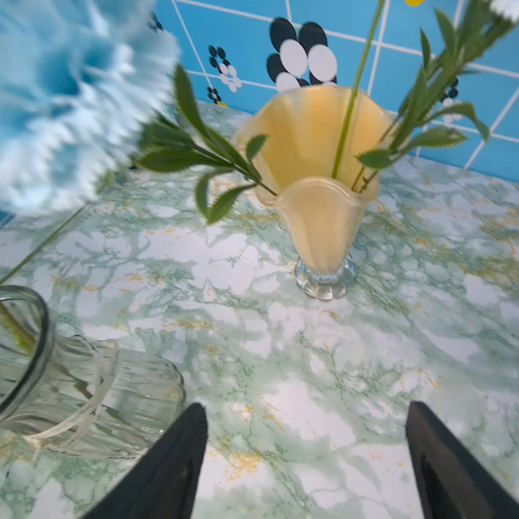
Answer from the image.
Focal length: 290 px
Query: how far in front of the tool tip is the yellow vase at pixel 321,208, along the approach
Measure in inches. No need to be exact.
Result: About 6in.
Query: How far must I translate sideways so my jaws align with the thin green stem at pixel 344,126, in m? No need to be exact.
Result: Around 0.04m to the right.
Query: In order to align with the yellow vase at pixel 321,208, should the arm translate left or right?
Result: For the yellow vase at pixel 321,208, it's right.
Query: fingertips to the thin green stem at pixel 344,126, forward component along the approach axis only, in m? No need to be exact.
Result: Close to 0.22m.
